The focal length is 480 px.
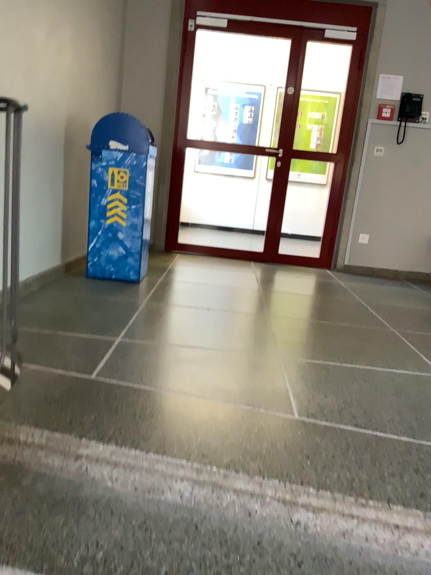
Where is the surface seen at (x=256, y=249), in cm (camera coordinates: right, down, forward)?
(42, -32, 490)

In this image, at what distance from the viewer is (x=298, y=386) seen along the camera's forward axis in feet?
6.05

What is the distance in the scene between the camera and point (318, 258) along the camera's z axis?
15.6ft

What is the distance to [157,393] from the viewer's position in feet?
5.44

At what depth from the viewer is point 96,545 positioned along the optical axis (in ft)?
3.85

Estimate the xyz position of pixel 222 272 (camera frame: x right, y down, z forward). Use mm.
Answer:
(63, -78, 3975)

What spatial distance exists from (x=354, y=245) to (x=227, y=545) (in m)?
3.84

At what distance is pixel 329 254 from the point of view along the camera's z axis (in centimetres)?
472

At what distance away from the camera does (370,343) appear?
96.9 inches

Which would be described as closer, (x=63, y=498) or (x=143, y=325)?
(x=63, y=498)

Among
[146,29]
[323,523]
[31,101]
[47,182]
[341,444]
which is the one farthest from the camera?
[146,29]

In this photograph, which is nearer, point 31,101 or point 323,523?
point 323,523

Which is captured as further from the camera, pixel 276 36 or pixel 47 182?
pixel 276 36

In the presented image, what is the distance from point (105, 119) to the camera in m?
3.21

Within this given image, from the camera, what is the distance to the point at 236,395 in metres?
1.70

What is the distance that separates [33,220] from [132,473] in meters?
1.70

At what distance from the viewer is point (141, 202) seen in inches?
128

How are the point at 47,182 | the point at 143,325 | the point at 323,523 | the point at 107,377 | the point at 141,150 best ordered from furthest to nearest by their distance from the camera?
the point at 141,150
the point at 47,182
the point at 143,325
the point at 107,377
the point at 323,523

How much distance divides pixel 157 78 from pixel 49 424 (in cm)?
383

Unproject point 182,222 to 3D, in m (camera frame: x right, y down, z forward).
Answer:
(-0.33, -0.59, 4.80)

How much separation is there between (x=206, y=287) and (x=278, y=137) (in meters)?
1.98

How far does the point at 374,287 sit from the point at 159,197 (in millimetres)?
2167

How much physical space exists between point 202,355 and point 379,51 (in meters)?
3.61
